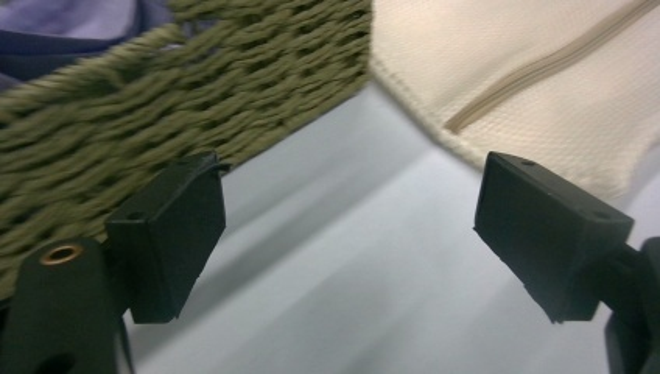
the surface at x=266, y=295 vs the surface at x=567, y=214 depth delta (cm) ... 5.5
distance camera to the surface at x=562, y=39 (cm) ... 20.8
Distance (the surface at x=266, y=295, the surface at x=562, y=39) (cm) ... 22.9
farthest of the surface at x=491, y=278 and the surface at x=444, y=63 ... surface at x=444, y=63
